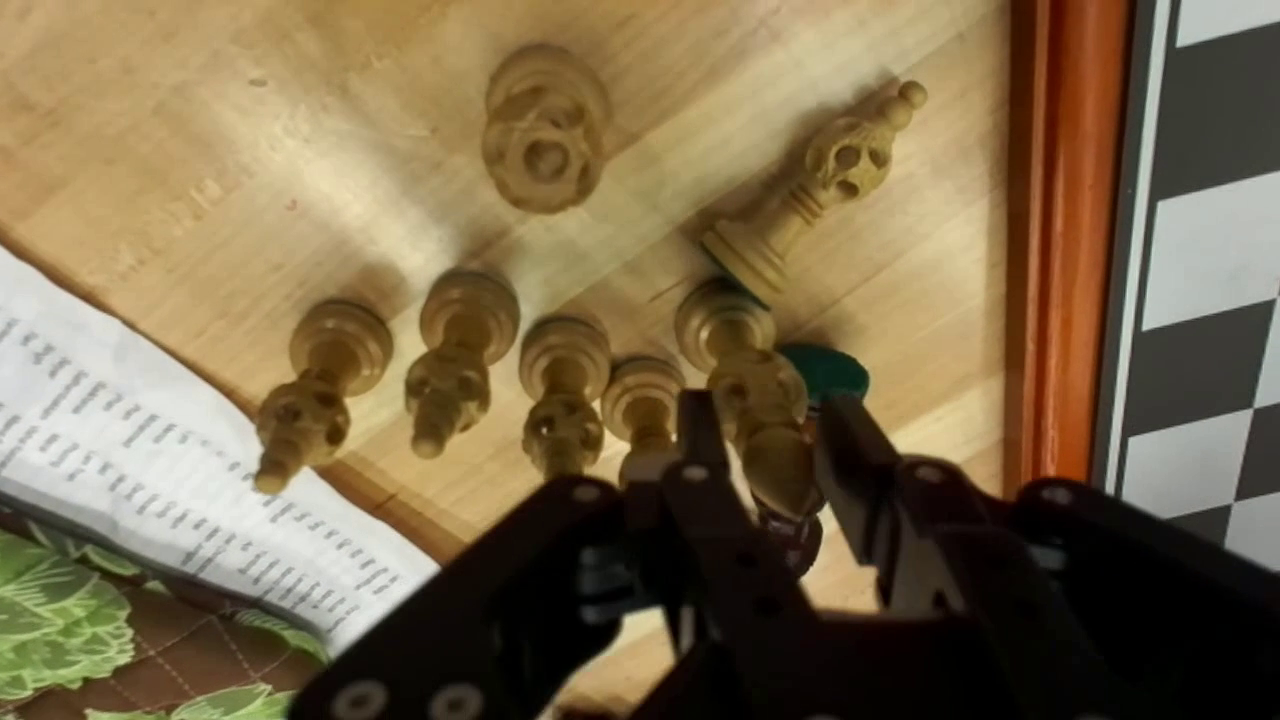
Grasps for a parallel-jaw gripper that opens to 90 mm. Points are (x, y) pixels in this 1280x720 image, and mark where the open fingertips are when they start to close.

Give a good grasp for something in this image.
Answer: [[444, 102], [645, 154]]

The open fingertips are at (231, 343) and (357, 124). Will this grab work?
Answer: No

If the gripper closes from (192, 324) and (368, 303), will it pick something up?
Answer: No

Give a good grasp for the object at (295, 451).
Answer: [[204, 335], [409, 466]]

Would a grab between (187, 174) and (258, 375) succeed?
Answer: No

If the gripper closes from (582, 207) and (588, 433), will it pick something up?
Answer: No

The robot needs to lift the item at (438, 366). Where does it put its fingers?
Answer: [[443, 255], [465, 471]]

